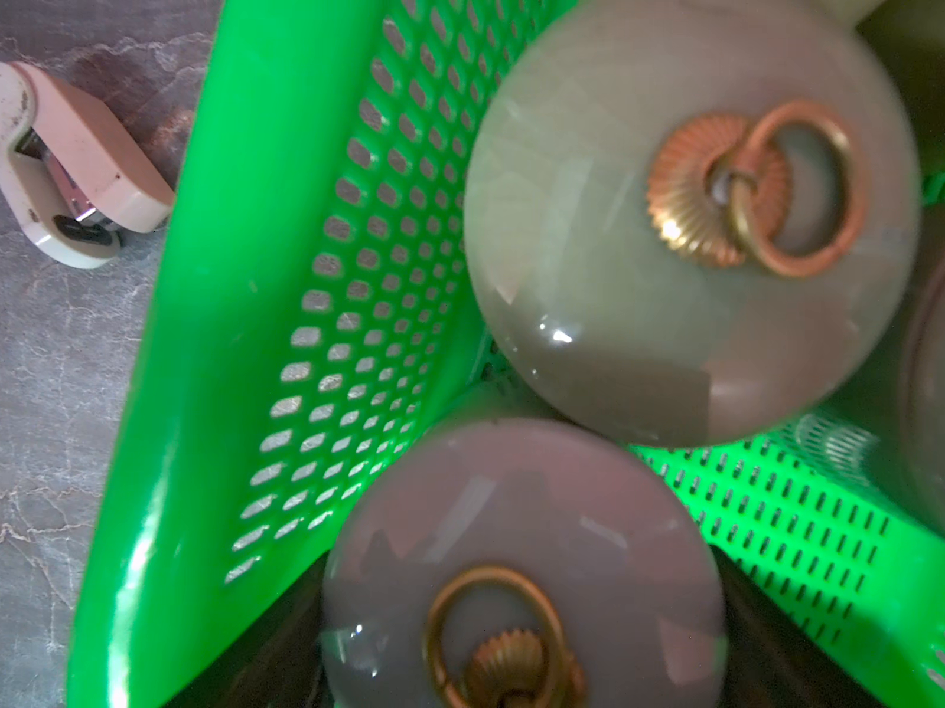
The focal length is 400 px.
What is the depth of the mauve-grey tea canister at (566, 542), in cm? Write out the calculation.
True size ≈ 6.5 cm
Edges: (336, 542), (704, 542)
Size in the image = 704 − 336 = 368 px
Depth = focal length × true size / size in the image = 400 × 6.5 / 368 = 7.1 cm
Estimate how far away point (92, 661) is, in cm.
7.8
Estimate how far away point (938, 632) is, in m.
0.145
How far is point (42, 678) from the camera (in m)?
0.188
